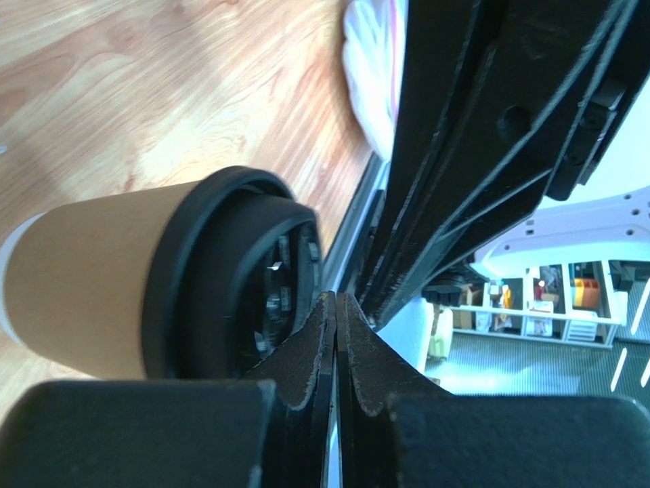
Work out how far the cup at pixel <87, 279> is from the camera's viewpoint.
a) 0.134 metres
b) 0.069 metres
a
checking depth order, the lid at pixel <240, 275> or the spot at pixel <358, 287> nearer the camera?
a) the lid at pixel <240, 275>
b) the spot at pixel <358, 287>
a
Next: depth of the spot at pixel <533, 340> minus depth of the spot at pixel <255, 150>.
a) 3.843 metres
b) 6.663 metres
a
